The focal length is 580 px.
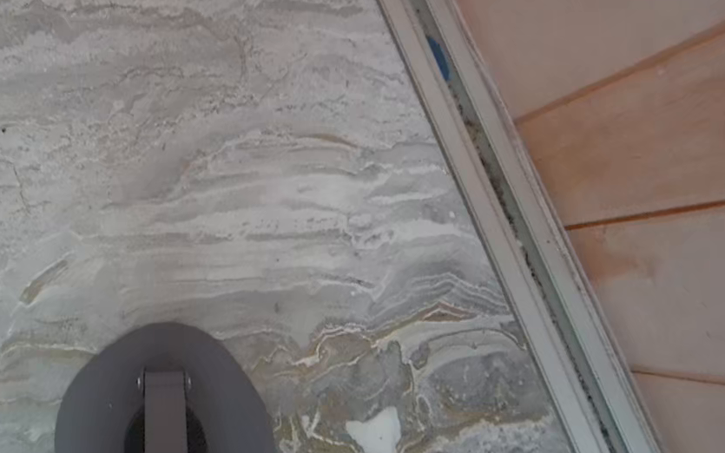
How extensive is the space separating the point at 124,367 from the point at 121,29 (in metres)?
0.138

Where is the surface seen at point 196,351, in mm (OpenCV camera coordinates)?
(-67, 49, 238)

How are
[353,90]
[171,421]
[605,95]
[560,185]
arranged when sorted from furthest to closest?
[560,185]
[605,95]
[353,90]
[171,421]

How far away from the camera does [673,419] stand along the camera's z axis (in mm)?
347

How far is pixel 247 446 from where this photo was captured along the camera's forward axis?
0.793 feet

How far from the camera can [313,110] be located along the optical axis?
263 millimetres

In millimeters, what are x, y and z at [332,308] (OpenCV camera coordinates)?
(-15, 32, 258)

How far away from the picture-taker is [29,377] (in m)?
0.214

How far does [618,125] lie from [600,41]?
0.035 metres

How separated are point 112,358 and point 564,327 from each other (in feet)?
0.749

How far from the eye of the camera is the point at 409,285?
0.270 meters

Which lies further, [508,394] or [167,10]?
[508,394]

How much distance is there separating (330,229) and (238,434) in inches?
3.43

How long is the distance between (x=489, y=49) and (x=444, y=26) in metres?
0.025

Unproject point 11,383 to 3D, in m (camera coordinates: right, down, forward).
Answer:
(-0.137, 0.062, 0.211)

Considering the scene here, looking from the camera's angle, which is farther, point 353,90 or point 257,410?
point 353,90

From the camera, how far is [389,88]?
276 mm

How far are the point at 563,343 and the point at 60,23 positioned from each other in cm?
28.8

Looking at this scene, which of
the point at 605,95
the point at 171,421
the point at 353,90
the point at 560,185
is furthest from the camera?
the point at 560,185

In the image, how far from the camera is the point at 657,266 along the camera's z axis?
31.7 cm

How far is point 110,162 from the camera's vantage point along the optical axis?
23.1 centimetres

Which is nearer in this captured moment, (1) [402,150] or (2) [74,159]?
(2) [74,159]

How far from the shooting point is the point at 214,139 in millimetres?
247
